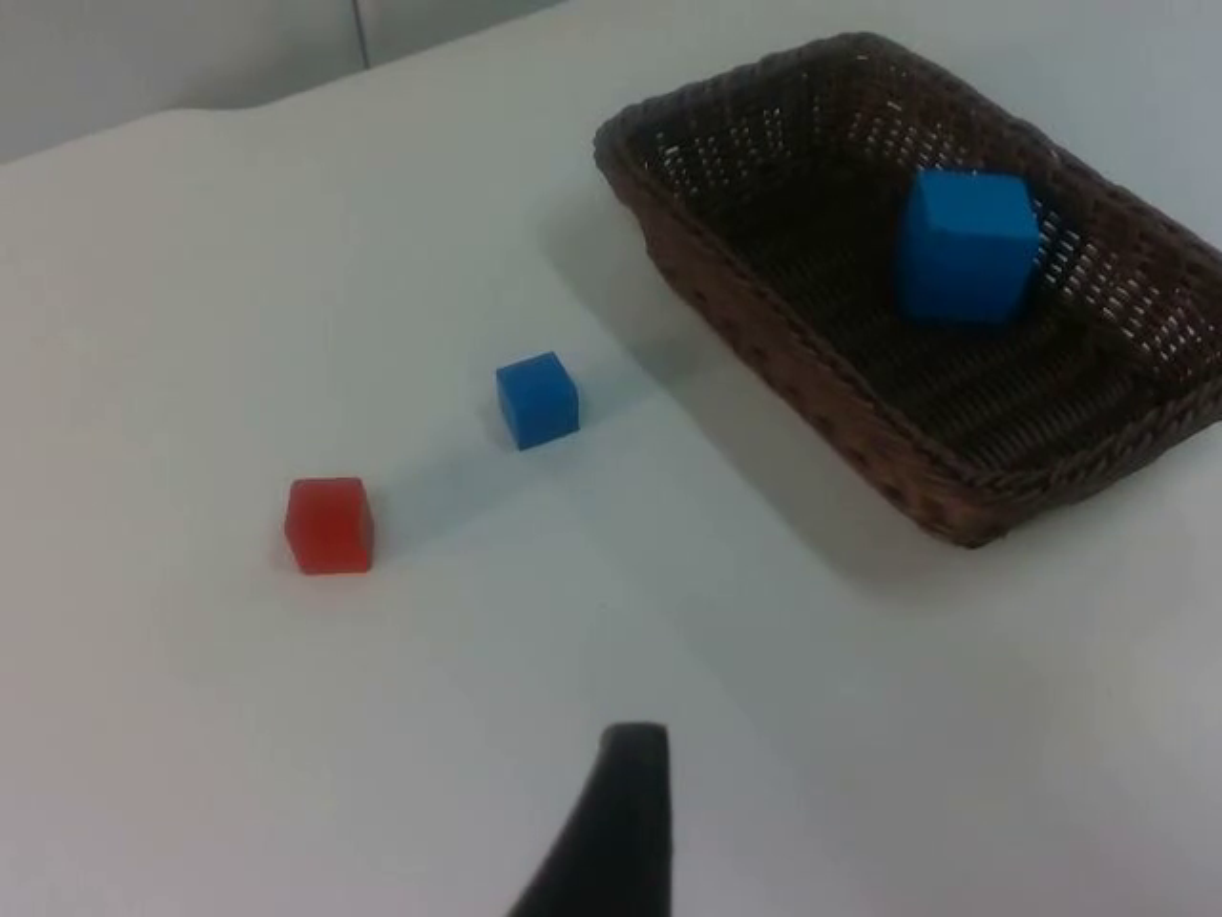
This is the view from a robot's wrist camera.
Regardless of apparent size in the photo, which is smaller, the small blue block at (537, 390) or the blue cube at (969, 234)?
small blue block

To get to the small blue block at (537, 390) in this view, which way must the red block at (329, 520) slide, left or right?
right

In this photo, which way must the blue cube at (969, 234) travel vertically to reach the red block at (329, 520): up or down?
down

